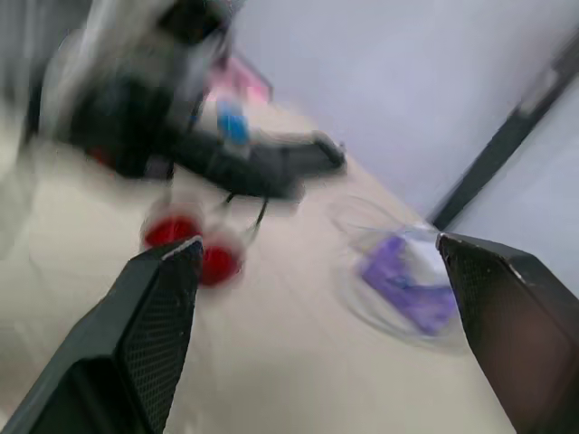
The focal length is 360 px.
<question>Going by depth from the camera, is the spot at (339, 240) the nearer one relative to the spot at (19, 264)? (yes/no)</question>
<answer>no</answer>
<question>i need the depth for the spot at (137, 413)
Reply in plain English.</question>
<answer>Roughly 6.2 cm from the viewpoint.</answer>
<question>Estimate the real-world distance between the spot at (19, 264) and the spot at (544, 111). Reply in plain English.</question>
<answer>roughly 85.9 cm</answer>
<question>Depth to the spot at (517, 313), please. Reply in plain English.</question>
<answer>6.7 cm or so.</answer>
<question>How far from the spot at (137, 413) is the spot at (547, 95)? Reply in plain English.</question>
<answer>About 85.1 cm.</answer>
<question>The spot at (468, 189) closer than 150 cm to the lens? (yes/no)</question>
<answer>yes</answer>
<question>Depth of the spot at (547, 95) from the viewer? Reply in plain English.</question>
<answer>Roughly 67.5 cm.</answer>
